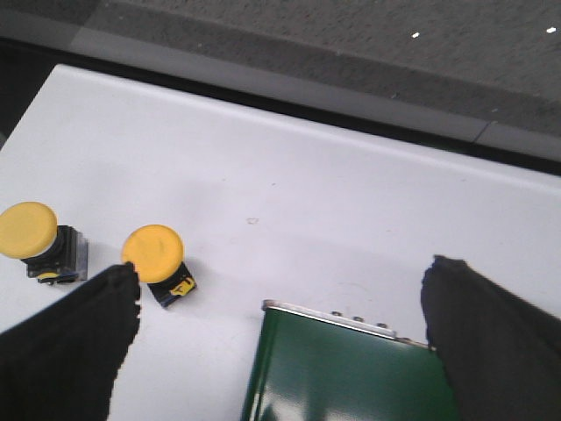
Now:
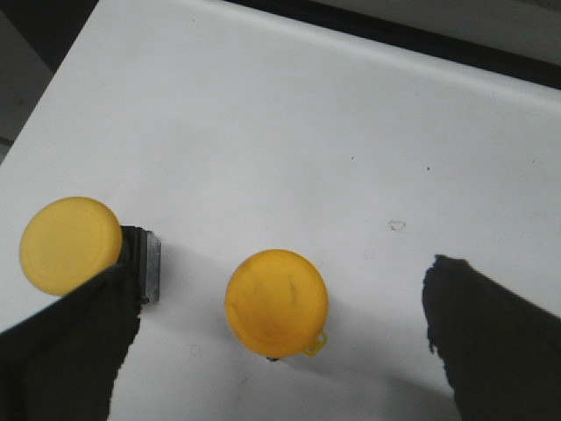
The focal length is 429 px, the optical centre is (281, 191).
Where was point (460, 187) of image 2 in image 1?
[294, 193]
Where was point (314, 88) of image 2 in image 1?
[199, 135]
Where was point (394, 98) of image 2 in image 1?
[253, 140]
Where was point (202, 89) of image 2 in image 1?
[119, 139]
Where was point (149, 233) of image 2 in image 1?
[79, 233]
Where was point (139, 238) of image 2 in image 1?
[71, 234]
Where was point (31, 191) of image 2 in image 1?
out of view
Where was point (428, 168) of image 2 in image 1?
[274, 184]
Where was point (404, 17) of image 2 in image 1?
[257, 88]
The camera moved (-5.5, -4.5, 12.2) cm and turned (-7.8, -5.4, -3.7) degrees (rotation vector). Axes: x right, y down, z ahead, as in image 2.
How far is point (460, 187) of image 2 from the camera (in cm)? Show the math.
In image 1: (294, 193)
Lens distortion: small
With the camera's turn undone = (294, 193) rotated by (7.8, 5.4, 3.7) degrees = (337, 136)
Disparity in x = 337 − 460 = -123 px
Pixels from centre = 337 − 281 = 56 px
Depth = (focal length × move right − pixels from centre × move ahead) ÷ disparity = (429 × (-5.5) − 56 × 12.2) ÷ (-123) = (-2359.5 − 683.2) ÷ (-123) = -3042.7 ÷ (-123) = 24.7 cm
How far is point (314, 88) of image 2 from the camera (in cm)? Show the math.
In image 1: (199, 135)
Lens distortion: small
With the camera's turn undone = (199, 135) rotated by (7.8, 5.4, 3.7) degrees = (244, 71)
Disparity in x = 244 − 314 = -70 px
Pixels from centre = 244 − 281 = -37 px
Depth = (focal length × move right − pixels from centre × move ahead) ÷ disparity = (429 × (-5.5) − (-37) × 12.2) ÷ (-70) = (-2359.5 − (-451.4)) ÷ (-70) = -1908.1 ÷ (-70) = 27.3 cm
